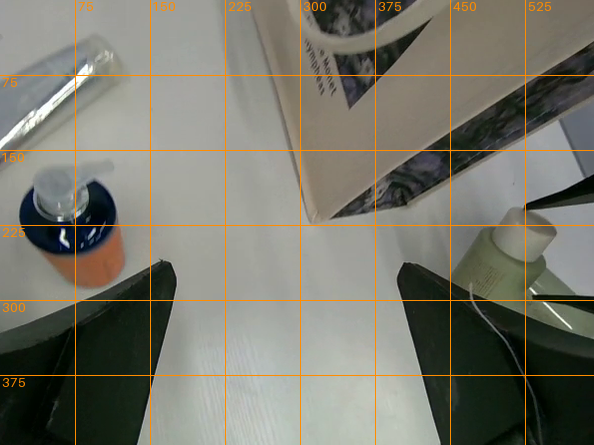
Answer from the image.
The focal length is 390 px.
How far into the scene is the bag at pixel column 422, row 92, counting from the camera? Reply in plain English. Estimated at 30.5 centimeters.
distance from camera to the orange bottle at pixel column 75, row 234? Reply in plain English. It's about 23.8 centimeters away.
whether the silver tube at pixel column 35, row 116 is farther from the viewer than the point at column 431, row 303 Yes.
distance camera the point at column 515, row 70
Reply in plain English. The point at column 515, row 70 sits about 24.3 centimeters away.
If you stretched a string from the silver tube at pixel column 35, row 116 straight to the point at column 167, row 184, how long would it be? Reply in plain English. Around 13.3 centimeters.
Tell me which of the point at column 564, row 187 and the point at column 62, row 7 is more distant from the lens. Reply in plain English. Looks like the point at column 564, row 187.
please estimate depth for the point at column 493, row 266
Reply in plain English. 39.7 centimeters.
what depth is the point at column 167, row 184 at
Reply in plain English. Roughly 41.0 centimeters from the viewpoint.
